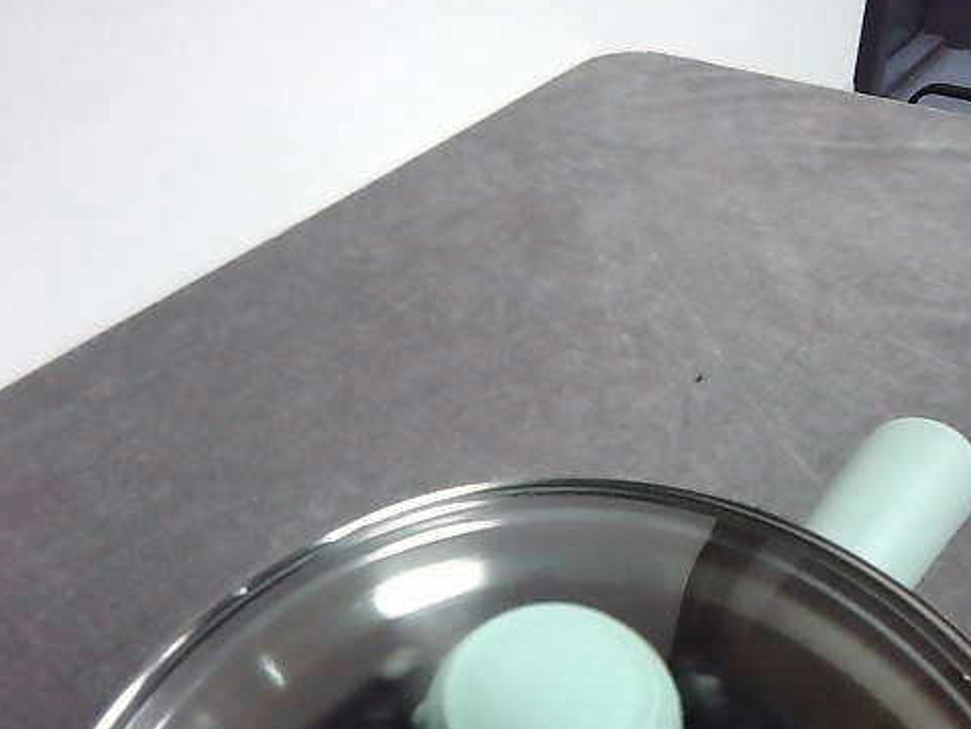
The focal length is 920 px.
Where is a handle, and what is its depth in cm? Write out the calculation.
Position in the image: (900, 495)
Edge pixels: (851, 456), (956, 534)
Size in the image = √((956 − 851)² + (534 − 456)²) = 131 px
Physical size ≈ 3.1 cm
Depth = focal length × physical size ÷ size in the image = 920 × 3.1 ÷ 131 = 21.8 cm
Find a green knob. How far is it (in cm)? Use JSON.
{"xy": [558, 719], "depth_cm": 10.4}
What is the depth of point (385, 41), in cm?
57.8
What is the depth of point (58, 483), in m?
0.409
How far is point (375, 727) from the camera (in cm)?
10.1
